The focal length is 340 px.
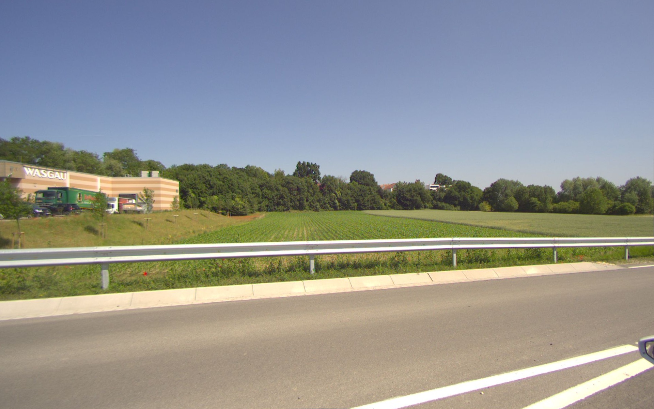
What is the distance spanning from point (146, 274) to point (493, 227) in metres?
50.1

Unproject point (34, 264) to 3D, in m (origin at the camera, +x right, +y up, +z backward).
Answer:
(-5.09, -0.96, -5.79)

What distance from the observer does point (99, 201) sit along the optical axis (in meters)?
33.0

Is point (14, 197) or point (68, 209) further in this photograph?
point (68, 209)

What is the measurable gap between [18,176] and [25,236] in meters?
25.9

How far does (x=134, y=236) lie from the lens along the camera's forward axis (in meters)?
37.5

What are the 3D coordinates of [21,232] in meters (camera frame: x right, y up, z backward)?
(-21.54, -1.73, -23.45)

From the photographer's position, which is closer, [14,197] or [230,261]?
[230,261]

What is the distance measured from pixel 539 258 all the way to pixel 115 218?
144 feet

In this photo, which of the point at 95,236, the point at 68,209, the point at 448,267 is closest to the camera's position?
the point at 448,267

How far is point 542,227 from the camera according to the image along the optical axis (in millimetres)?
48746

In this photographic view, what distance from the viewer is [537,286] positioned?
670 cm

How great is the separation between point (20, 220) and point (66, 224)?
3.88 metres

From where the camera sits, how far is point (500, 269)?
28.2 ft

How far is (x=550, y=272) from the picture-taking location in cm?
837

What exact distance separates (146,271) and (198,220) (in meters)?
43.2

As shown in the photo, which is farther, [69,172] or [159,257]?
[69,172]

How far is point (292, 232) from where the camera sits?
160ft

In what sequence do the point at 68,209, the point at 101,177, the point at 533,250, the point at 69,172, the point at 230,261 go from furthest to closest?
the point at 101,177, the point at 69,172, the point at 68,209, the point at 533,250, the point at 230,261

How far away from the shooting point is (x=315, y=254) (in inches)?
313

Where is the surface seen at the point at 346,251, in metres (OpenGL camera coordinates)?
(0.40, -0.99, -7.84)

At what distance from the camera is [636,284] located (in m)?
6.99

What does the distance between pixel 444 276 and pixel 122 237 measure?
121 feet
